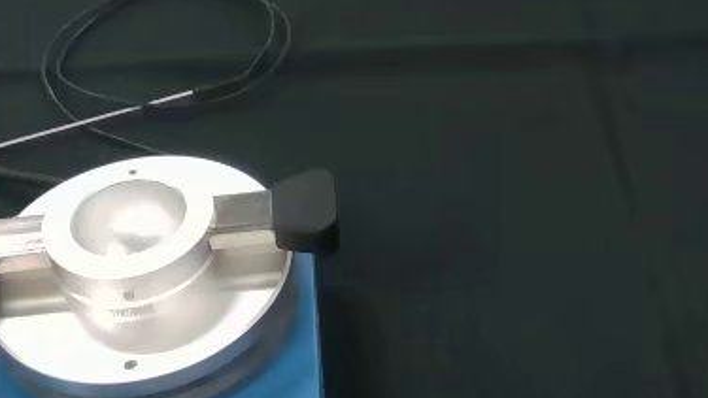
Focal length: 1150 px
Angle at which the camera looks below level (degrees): 45°
